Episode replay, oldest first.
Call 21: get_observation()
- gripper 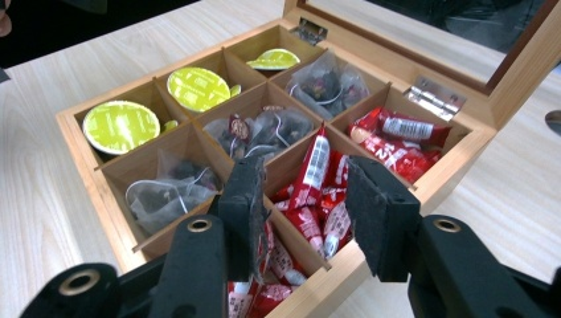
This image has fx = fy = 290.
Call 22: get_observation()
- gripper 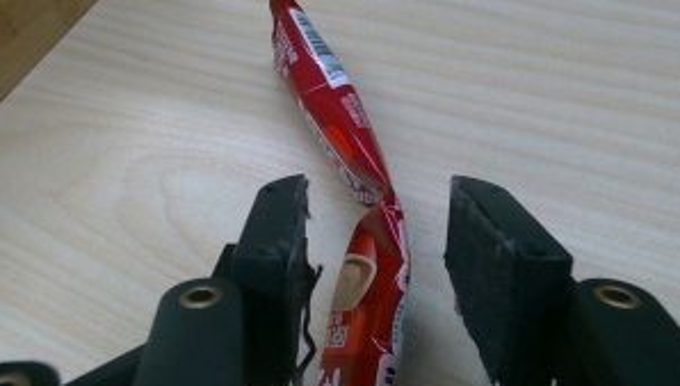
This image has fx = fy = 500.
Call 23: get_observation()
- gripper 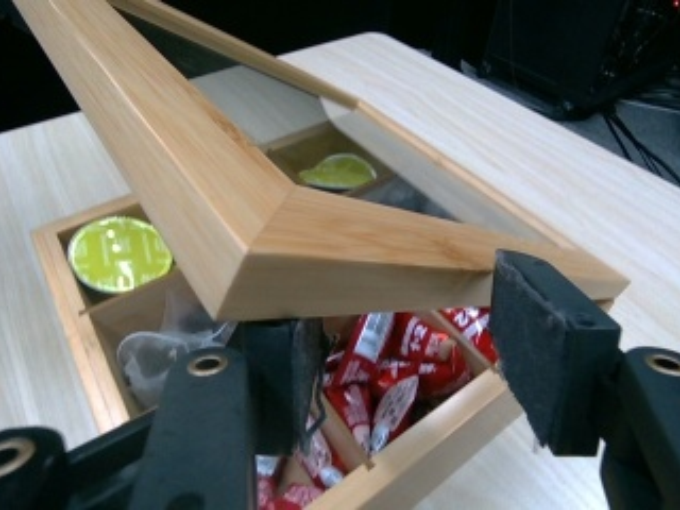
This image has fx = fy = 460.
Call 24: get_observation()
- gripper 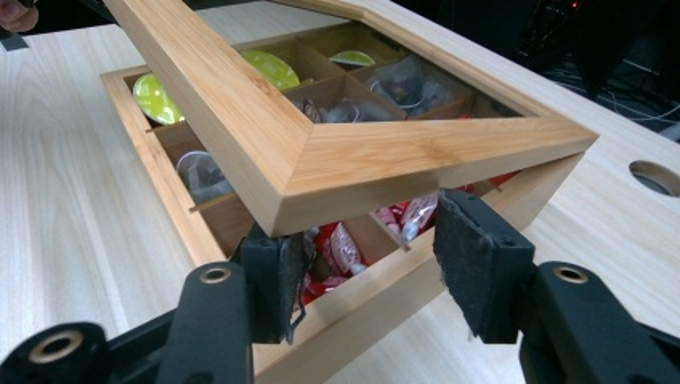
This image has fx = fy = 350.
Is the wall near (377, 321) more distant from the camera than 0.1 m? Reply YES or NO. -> YES
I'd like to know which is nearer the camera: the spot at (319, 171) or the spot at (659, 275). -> the spot at (319, 171)
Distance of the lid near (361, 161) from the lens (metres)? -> about 0.087 m
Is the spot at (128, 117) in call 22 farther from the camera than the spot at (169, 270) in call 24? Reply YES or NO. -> NO
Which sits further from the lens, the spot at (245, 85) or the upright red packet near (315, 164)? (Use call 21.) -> the spot at (245, 85)
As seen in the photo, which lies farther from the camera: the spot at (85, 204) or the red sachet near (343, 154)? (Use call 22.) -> the spot at (85, 204)
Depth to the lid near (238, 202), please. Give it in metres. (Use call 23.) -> about 0.077 m
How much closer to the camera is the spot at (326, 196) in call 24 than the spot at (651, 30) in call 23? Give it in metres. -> 1.599 m
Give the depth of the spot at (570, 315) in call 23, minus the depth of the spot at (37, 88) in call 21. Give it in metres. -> -0.305 m
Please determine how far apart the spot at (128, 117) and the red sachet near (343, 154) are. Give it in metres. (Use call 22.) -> about 0.084 m
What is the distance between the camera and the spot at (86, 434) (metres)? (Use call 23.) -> about 0.266 m
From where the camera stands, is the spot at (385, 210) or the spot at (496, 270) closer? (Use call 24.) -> the spot at (496, 270)
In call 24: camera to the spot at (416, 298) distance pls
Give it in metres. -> about 0.188 m
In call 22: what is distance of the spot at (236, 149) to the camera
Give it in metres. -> about 0.154 m
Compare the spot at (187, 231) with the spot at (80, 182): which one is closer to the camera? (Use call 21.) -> the spot at (187, 231)
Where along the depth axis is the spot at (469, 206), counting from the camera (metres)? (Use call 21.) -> about 0.238 m
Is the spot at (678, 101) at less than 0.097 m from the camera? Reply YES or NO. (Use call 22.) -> NO
